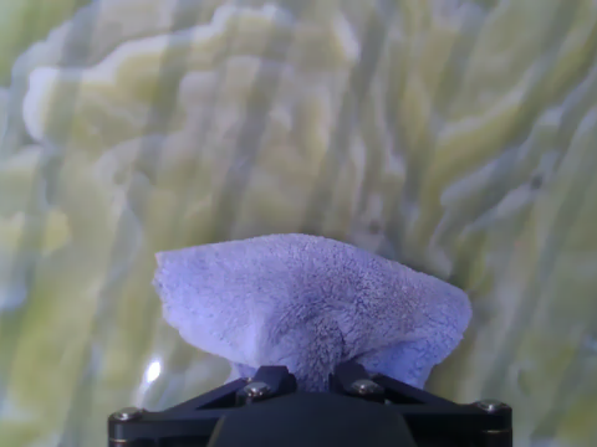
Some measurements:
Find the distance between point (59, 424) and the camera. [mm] 282 mm.
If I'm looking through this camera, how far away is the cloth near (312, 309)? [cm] 18.9 cm.
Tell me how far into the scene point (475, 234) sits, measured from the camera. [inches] 10.8 in.
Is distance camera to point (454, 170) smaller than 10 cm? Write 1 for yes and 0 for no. 0
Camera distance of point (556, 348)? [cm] 29.1 cm.
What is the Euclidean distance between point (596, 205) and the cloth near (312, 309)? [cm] 17.0 cm.
